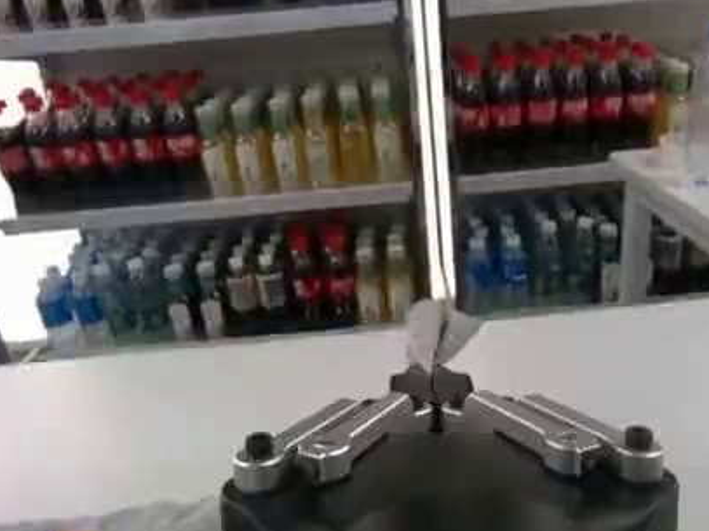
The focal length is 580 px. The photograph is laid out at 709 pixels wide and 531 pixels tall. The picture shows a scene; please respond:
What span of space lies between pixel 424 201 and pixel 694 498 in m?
0.871

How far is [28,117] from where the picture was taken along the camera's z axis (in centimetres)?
126.4

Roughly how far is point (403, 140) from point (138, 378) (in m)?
0.838

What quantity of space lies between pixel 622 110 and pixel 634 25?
15.42 inches

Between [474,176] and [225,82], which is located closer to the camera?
[474,176]

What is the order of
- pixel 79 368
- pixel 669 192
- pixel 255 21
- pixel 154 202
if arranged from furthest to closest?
pixel 154 202
pixel 255 21
pixel 669 192
pixel 79 368

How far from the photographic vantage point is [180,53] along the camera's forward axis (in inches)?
57.99

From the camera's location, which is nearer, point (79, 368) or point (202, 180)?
point (79, 368)

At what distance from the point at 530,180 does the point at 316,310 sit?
0.556m

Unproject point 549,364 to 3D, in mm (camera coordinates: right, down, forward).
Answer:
(154, 78, 441)

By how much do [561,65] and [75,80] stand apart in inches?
46.61

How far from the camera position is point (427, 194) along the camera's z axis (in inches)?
44.22

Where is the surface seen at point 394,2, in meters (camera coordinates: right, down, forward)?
(0.079, -0.512, 1.115)

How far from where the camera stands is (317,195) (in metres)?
1.227

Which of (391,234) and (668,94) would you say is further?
(391,234)

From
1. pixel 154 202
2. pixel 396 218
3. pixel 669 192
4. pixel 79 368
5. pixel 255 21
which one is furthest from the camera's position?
pixel 396 218

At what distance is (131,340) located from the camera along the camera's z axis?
4.534 ft

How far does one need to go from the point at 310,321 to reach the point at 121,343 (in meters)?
0.440

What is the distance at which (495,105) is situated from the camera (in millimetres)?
1165

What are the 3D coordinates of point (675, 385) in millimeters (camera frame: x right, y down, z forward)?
(232, 87, 395)

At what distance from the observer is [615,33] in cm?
136.7

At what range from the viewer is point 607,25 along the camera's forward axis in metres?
1.375

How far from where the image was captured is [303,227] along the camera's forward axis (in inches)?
54.34
